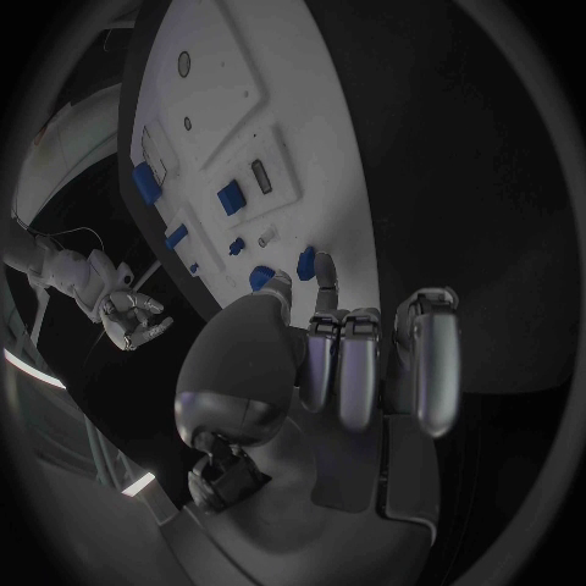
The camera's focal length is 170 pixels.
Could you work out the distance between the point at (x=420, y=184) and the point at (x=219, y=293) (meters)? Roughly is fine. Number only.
0.40
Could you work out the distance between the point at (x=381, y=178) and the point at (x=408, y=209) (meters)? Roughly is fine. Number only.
0.03
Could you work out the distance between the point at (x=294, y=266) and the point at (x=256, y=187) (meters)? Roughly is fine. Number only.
0.08
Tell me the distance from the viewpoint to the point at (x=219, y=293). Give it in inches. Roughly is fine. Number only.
15
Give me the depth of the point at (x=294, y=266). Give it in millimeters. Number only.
192
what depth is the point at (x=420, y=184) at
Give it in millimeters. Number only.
87
